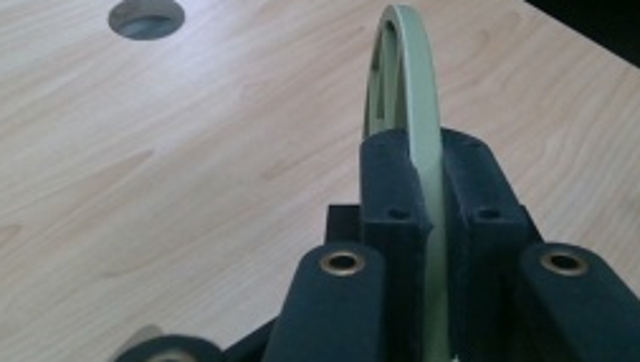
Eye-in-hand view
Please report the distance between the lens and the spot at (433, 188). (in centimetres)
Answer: 9.3
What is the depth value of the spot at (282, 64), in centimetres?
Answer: 35.8
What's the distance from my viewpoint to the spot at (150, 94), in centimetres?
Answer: 33.1
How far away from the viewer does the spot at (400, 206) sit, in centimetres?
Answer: 8.1
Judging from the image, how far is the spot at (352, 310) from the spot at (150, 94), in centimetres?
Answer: 29.4
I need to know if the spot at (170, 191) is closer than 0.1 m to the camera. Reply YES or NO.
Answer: NO
